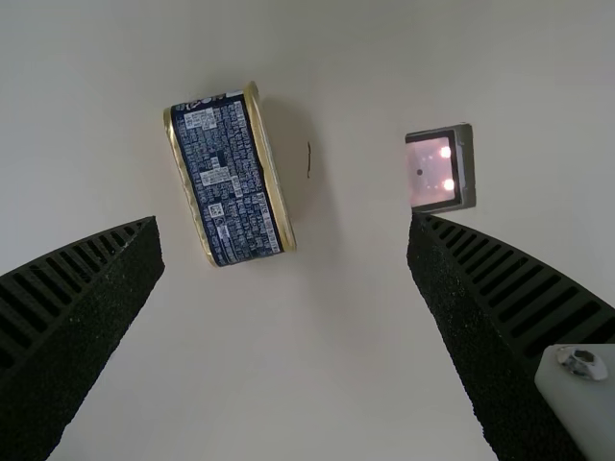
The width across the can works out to 5.0 cm.
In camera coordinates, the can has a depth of 19.6 cm.
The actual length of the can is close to 9.0 cm.
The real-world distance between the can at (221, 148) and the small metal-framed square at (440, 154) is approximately 15.9 cm.
